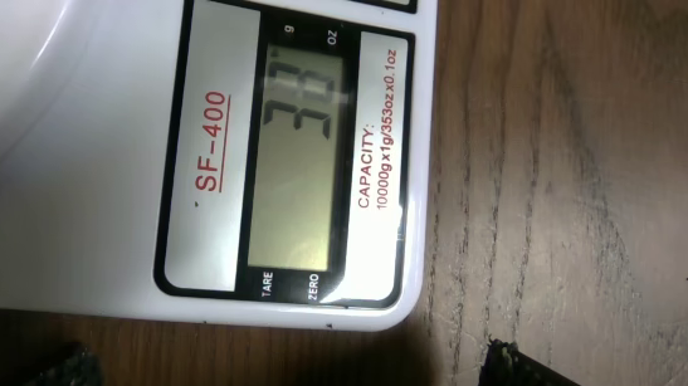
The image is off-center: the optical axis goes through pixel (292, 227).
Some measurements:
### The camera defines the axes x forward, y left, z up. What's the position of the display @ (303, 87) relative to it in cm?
[9.7, -0.2, 3.3]

